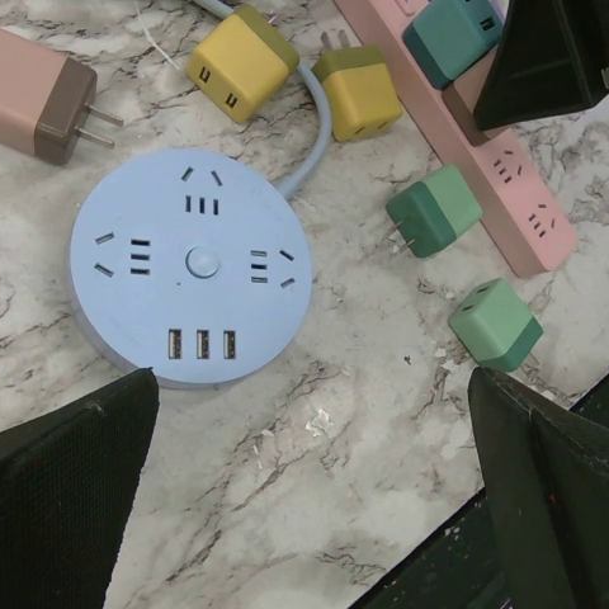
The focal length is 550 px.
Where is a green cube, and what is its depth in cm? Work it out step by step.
Pixel: (497, 329)
Edges: (470, 295), (523, 361)
Size in pixels = √((523 − 470)² + (361 − 295)²) = 85 px
Real size ≈ 5.0 cm
Depth = focal length × real size ÷ size in pixels = 550 × 5.0 ÷ 85 = 32.4 cm
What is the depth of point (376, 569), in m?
0.289
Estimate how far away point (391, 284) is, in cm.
32.6
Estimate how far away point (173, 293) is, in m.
0.236
